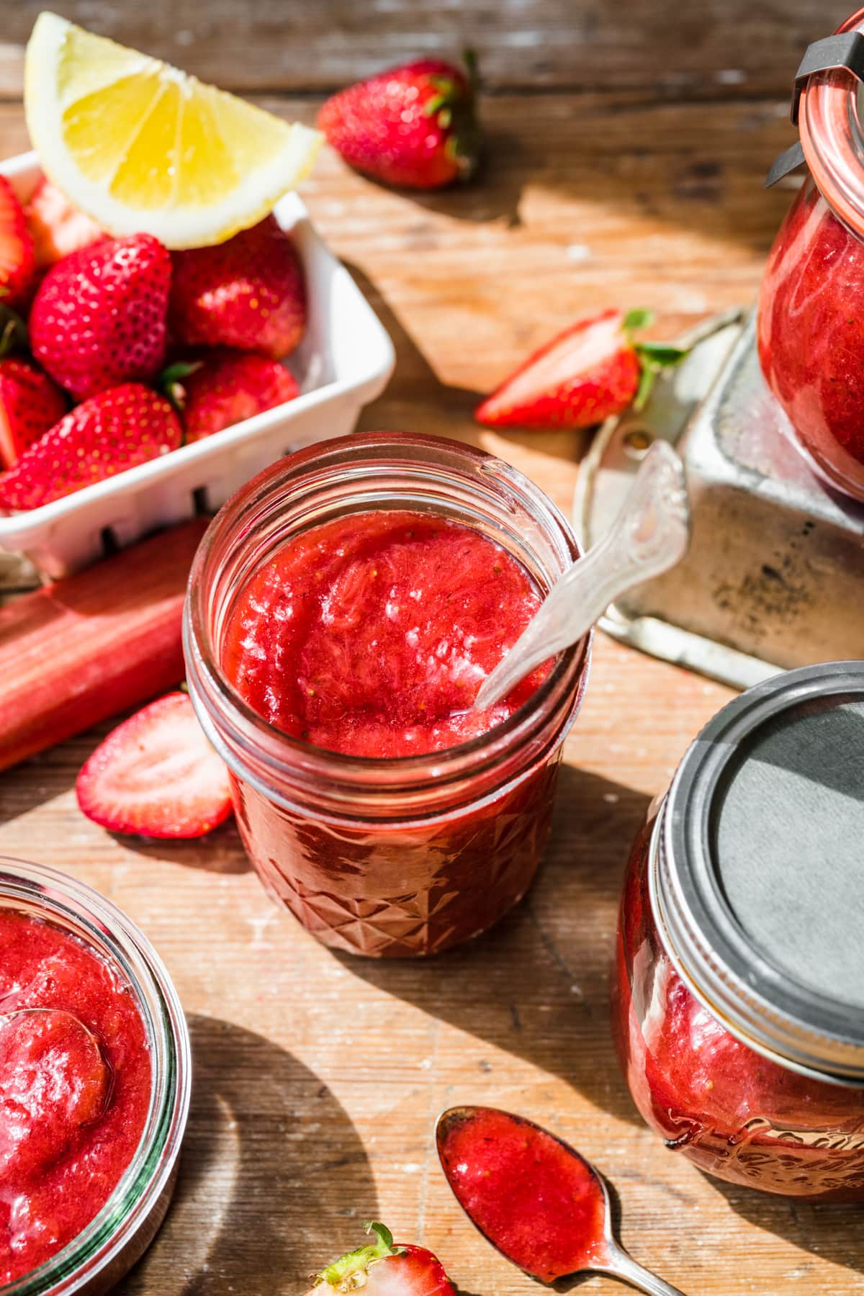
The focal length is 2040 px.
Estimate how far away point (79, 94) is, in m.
0.47
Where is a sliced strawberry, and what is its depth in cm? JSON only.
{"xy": [579, 375], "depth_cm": 48.7}
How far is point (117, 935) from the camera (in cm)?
41.2
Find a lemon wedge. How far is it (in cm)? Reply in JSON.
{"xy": [154, 140], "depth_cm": 47.3}
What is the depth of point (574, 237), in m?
0.53
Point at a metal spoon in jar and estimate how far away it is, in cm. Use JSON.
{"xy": [605, 570], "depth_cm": 35.9}
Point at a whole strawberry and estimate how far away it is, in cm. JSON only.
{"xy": [103, 315], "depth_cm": 45.4}
